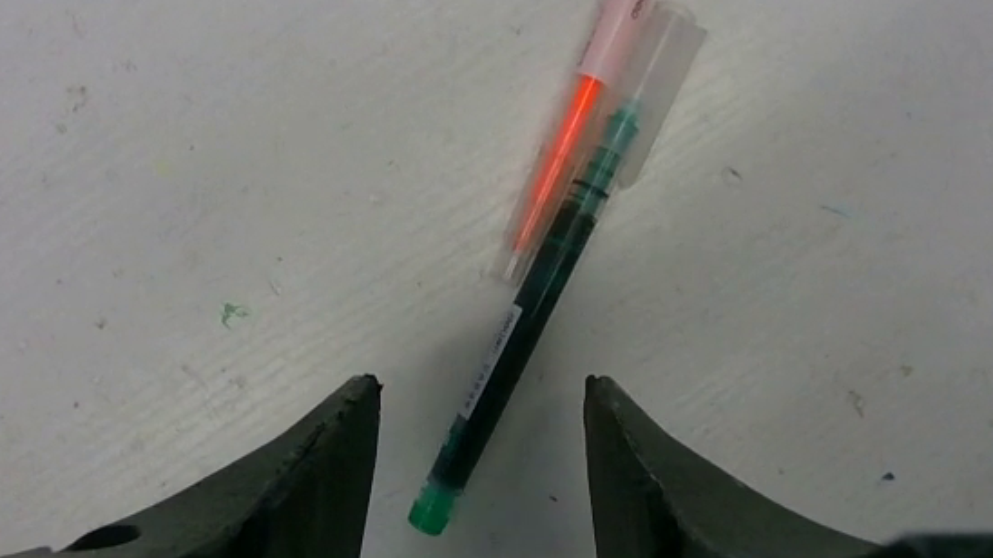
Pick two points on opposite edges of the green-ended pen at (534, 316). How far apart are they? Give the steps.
Physical size ≈ 14.2 cm
Endpoints: (430, 533), (682, 9)
Size in pixels = √((682 − 430)² + (533 − 9)²) = 581 px
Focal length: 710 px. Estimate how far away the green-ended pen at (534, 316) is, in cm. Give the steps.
Depth = focal length × physical size / size in pixels = 710 × 14.2 / 581 = 17.4 cm
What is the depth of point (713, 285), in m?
0.18
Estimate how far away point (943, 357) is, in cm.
17.8
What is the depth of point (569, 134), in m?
0.17
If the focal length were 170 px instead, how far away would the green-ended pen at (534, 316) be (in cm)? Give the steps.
Depth = focal length × physical size / size in pixels = 170 × 14.2 / 581 = 4.2 cm
